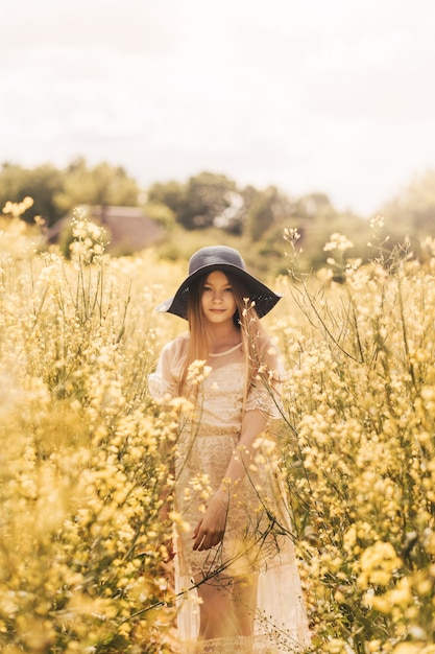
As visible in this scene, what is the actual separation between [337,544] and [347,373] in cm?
70

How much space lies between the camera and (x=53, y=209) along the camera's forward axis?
57.3 metres

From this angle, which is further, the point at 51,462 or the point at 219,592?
the point at 219,592

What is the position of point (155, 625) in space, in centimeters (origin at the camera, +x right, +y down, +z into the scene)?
(-24, 114, 260)

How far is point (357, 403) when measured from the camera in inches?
94.5

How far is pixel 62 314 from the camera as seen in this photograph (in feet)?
10.5

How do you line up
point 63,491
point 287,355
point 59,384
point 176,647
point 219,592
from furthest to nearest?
point 287,355
point 176,647
point 219,592
point 59,384
point 63,491

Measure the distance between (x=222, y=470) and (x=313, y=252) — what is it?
2951cm

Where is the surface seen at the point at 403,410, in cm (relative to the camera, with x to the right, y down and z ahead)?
(65, 29, 239)

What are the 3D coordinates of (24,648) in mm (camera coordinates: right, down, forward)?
(-601, 999, 2113)

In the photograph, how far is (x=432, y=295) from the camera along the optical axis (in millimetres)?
3152

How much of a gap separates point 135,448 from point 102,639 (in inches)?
33.7

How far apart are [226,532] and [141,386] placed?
949 millimetres

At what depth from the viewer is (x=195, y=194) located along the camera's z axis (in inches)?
2751

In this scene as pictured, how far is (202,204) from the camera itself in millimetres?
69938

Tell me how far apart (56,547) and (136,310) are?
4.19 metres

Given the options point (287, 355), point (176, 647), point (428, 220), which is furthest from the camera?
point (428, 220)

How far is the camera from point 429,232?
32156mm

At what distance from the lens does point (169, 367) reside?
343 centimetres

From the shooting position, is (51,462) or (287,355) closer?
(51,462)

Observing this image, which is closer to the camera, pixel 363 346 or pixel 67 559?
pixel 67 559

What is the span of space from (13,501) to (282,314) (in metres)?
6.24

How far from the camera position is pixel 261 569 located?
3260mm
